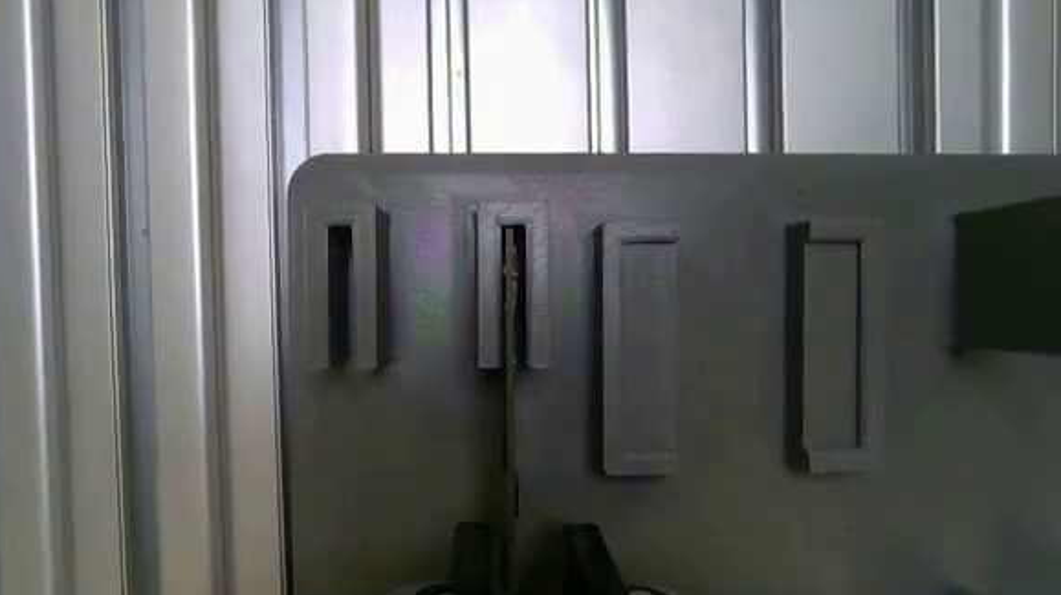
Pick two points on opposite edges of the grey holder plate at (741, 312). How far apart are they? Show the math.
True span ≈ 18.5 cm
Edge pixels: (286, 407), (1041, 407)
Apparent span = 1041 - 286 = 755 px
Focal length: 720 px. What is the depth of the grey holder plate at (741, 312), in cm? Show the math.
Depth = focal length · true span / apparent span = 720 · 18.5 / 755 = 17.6 cm
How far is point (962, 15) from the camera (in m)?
0.18
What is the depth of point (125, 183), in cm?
18.1
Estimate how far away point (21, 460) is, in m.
0.18
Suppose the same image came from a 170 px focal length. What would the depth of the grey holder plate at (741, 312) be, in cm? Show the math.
Depth = focal length · true span / apparent span = 170 · 18.5 / 755 = 4.2 cm
